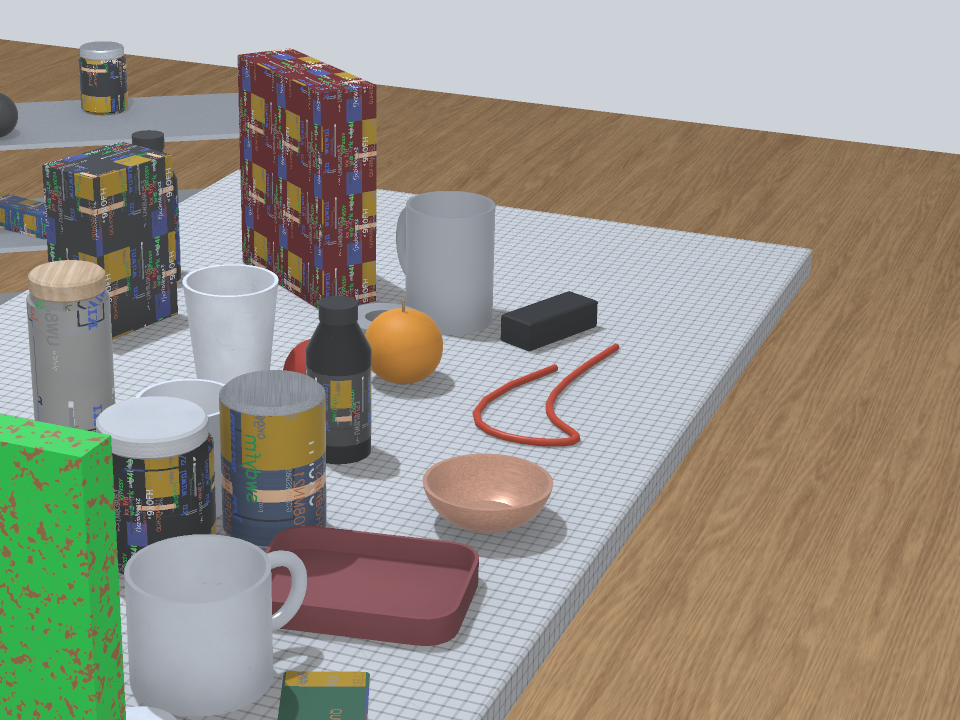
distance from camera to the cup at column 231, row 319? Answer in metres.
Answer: approx. 1.56 metres
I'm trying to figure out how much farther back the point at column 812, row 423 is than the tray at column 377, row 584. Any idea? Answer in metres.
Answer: approx. 2.61 metres
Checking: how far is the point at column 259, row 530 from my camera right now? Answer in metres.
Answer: approx. 1.39 metres
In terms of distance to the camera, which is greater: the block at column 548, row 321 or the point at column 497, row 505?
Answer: the block at column 548, row 321
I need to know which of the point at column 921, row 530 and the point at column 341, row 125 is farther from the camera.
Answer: the point at column 921, row 530
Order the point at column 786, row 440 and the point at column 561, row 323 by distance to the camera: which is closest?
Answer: the point at column 561, row 323
